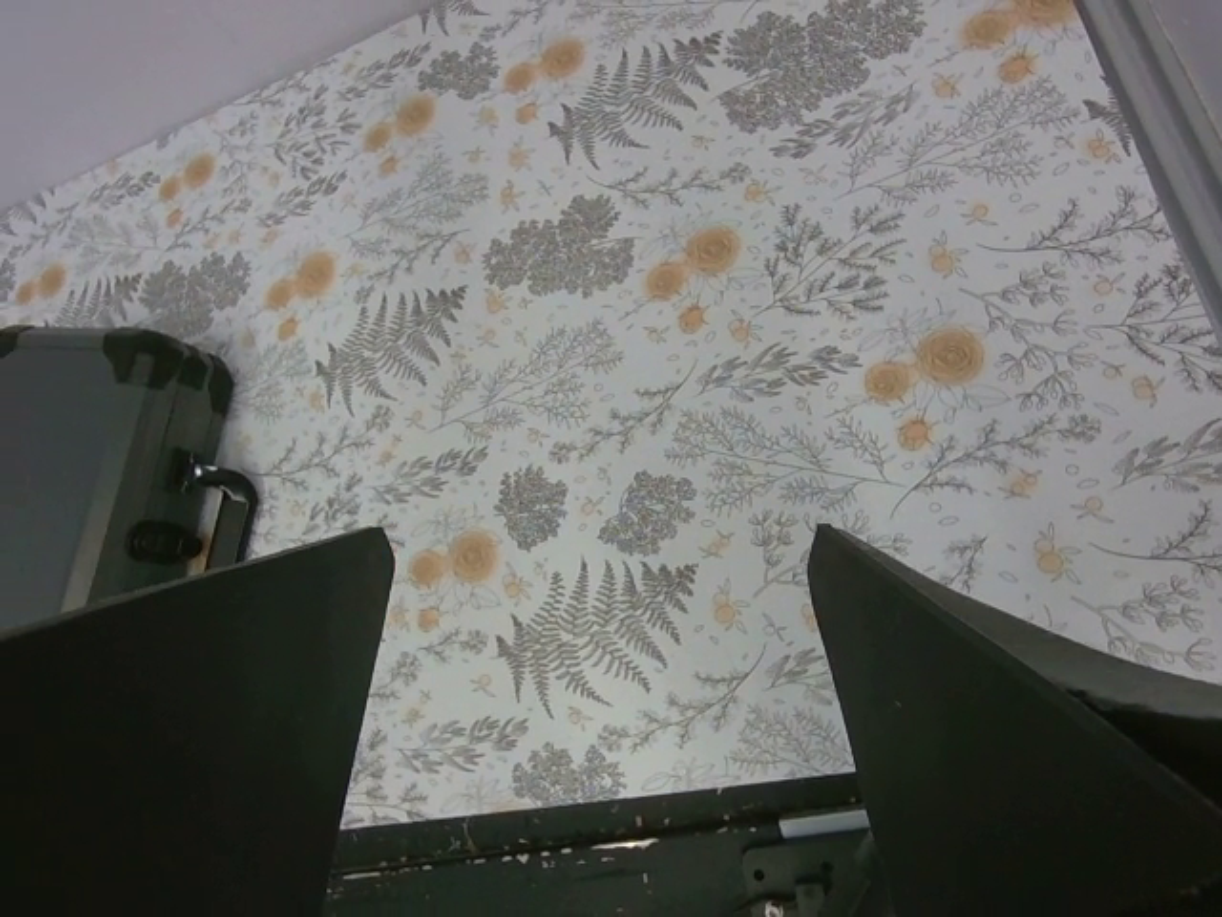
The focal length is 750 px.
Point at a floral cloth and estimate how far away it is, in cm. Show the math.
Pixel: (596, 297)
Edge pixels: (227, 433), (1206, 320)
Size in pixels = sqrt((1206 - 227)^2 + (433 - 320)^2) = 985 px
Actual size ≈ 73.5 cm
Distance = focal length * actual size / size in pixels = 750 * 73.5 / 985 = 56.0 cm
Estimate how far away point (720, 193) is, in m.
0.56
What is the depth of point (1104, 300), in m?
0.46
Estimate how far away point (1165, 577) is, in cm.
41.3
